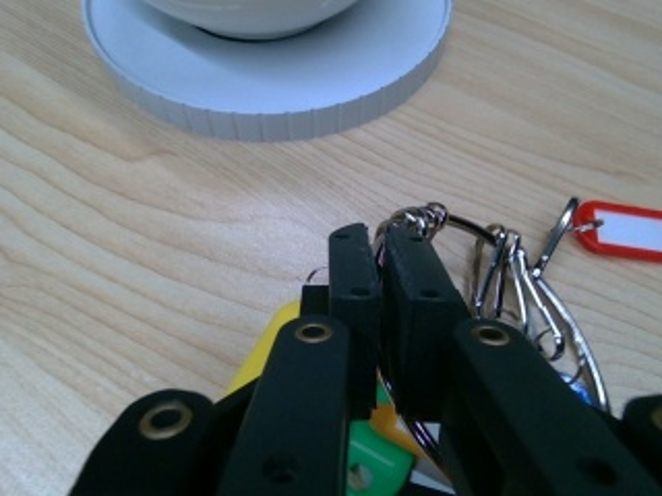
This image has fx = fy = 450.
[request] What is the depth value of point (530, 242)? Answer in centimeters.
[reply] That's 16.3 centimeters.
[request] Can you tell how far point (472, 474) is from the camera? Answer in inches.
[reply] About 2.6 inches from the camera.
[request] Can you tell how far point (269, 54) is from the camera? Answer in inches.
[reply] It's about 7.4 inches away.
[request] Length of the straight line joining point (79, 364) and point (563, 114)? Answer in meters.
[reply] The distance is about 0.209 meters.
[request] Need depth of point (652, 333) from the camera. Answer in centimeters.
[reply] Depth: 14.7 centimeters.
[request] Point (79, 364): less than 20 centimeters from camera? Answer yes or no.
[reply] yes
